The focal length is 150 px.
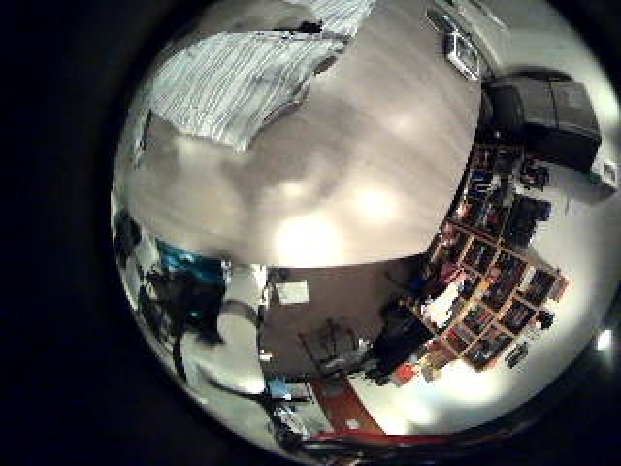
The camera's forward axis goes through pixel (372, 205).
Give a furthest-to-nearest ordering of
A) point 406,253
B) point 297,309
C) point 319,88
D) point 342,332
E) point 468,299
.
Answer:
point 342,332, point 468,299, point 297,309, point 406,253, point 319,88

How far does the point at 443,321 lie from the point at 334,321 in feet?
4.18

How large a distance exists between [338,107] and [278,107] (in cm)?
11.2

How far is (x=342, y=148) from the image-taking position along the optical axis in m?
0.27

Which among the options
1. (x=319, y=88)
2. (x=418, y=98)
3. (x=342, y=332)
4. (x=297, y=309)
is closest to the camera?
(x=319, y=88)

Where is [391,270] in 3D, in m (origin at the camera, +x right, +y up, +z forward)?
(0.223, -0.790, 1.657)

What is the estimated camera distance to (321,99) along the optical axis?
0.23m

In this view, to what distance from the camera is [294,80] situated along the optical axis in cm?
18.0

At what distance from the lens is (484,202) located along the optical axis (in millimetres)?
1524

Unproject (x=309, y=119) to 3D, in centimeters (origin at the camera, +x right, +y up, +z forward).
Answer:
(-11.5, 15.6, 22.9)

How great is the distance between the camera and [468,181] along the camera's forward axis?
172.6 centimetres

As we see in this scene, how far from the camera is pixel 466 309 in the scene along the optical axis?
1.33 meters

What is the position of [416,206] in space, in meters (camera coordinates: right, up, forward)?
(0.128, -0.004, 0.414)

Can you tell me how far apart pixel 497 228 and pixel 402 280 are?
146.1 centimetres

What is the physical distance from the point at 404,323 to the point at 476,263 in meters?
1.21

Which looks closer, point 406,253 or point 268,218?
point 268,218

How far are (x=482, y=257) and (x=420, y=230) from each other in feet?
6.21

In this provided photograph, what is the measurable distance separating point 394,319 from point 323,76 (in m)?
2.28

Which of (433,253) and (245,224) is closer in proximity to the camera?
(245,224)

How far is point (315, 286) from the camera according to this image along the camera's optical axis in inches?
48.04

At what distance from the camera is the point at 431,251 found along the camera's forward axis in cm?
200.2

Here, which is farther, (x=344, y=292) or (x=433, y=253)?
(x=433, y=253)

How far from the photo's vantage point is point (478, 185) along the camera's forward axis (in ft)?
5.34
